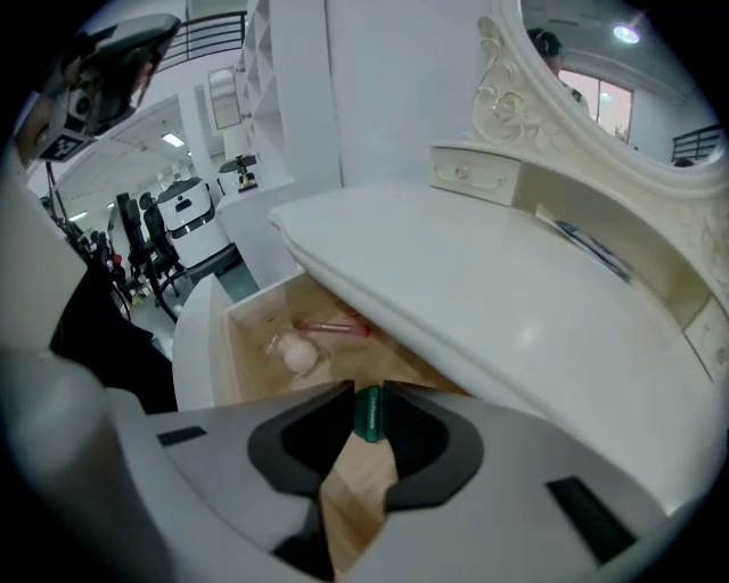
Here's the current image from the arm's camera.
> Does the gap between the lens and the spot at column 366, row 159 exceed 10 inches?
Yes
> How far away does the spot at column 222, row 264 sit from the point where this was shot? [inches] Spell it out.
Sixty inches
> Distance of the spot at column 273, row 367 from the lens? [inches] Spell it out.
Eight inches
